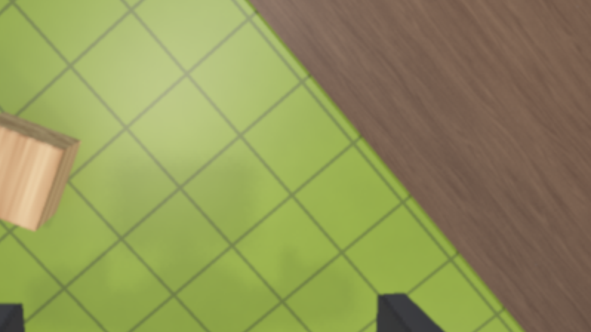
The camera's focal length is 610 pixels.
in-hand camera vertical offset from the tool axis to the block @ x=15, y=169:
Up: 0.3 in
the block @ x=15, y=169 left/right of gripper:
Left
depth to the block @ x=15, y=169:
13.0 in
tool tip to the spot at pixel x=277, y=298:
9.6 in
